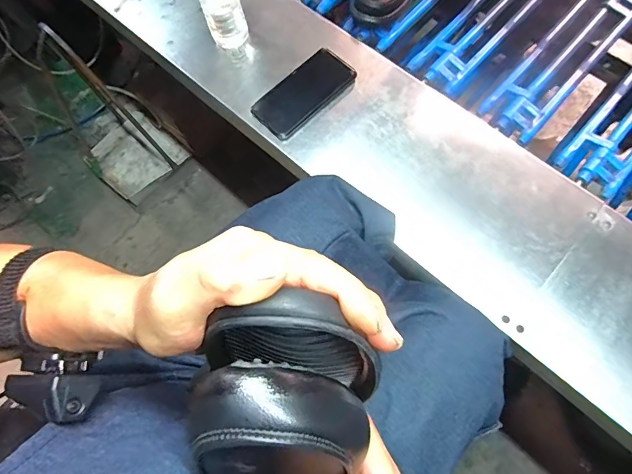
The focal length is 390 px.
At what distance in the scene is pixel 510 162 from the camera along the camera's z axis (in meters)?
0.57

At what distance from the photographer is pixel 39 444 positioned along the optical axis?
236 millimetres

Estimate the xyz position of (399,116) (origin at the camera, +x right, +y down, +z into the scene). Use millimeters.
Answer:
(129, -186, 608)

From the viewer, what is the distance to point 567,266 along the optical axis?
1.703 ft

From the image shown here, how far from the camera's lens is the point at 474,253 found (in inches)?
21.00

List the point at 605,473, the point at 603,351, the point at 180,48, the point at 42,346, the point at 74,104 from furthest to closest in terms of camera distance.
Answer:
the point at 74,104, the point at 605,473, the point at 180,48, the point at 603,351, the point at 42,346

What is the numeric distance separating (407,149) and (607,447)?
1.13m

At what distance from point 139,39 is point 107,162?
102.7cm

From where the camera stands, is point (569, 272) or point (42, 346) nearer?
point (42, 346)

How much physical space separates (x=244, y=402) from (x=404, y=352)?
331 mm

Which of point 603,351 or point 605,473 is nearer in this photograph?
point 603,351

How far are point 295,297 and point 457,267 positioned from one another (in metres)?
0.41

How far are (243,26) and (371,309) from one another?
0.63m

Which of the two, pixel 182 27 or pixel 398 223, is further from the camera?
pixel 182 27

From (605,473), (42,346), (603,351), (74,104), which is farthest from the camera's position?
(74,104)

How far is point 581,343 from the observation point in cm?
48.8

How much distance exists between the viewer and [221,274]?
0.17 meters

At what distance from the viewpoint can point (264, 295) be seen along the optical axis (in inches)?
6.51

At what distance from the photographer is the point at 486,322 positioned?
454 millimetres

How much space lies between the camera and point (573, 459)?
3.852ft

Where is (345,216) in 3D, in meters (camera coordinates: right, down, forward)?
(0.039, -0.027, 0.516)

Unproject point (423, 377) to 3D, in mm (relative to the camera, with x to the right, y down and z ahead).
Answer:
(118, 153, 428)

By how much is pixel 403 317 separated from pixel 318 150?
0.914 feet
